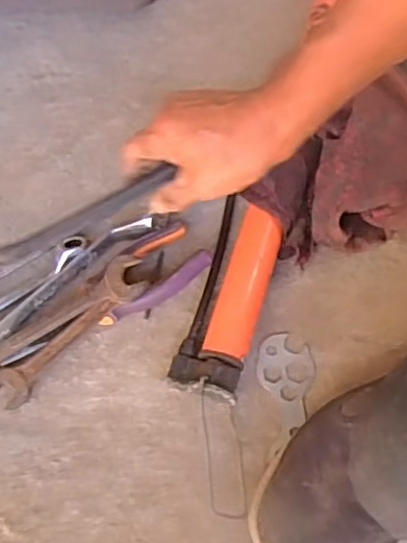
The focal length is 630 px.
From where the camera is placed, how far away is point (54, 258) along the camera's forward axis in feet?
1.695

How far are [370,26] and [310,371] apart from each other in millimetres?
246

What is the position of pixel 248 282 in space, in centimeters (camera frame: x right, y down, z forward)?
(3.5, 1.0, 49.7)

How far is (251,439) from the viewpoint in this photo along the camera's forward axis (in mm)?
475

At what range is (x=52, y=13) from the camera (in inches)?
24.48

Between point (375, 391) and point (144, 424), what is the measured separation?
0.173m

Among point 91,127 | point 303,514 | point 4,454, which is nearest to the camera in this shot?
point 303,514

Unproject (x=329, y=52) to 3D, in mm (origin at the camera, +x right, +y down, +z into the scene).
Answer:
(73, -126, 385)

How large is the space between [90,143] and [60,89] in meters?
0.064

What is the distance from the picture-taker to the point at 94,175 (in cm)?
56.2

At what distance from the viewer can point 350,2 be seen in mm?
371

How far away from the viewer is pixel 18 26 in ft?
2.029

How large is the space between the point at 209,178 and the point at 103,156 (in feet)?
0.544

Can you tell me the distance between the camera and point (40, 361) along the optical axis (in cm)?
47.9

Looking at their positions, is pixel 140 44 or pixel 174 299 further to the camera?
pixel 140 44

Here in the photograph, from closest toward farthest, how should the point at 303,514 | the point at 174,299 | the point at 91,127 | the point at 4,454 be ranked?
the point at 303,514
the point at 4,454
the point at 174,299
the point at 91,127

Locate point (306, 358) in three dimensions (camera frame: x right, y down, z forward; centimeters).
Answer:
(8.1, 6.9, 49.8)

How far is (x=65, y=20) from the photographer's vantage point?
623 mm

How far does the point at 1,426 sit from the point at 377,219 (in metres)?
0.339

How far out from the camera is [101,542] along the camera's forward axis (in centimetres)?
43.7

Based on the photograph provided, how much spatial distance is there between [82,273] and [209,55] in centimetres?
25.8

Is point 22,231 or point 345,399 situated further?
point 22,231

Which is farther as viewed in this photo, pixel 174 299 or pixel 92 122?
pixel 92 122
